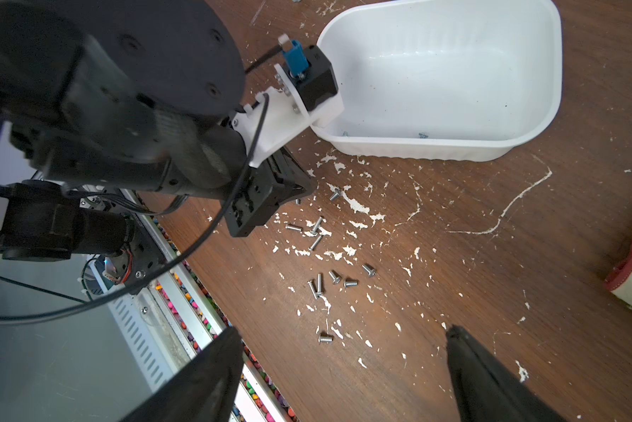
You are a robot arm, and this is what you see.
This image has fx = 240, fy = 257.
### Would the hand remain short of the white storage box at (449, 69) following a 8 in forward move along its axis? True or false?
True.

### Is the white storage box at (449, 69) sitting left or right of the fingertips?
right

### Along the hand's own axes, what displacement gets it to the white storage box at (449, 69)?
Right 5.3 in, then up 3.8 in, then forward 11.0 in.

